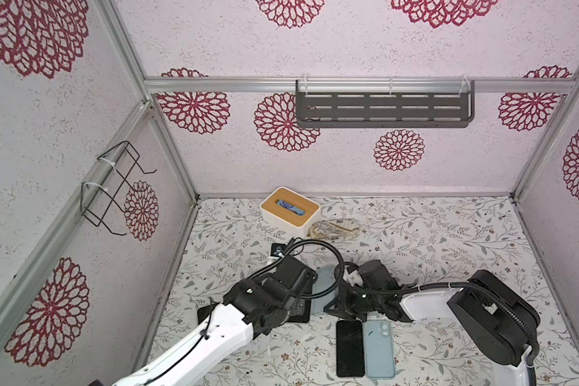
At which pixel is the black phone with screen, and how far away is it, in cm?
(351, 352), 87.1 cm
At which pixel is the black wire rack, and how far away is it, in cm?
(96, 200), 73.9 cm
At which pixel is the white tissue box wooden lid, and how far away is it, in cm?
(284, 210), 112.0 cm
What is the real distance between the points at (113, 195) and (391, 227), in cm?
78.5
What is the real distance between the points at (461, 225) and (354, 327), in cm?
52.0
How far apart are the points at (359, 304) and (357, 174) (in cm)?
53.5
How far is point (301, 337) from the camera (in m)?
0.911
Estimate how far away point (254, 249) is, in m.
1.095
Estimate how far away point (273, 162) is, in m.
1.167
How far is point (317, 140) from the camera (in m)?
1.111
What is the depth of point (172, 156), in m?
1.111
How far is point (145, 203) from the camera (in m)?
0.987
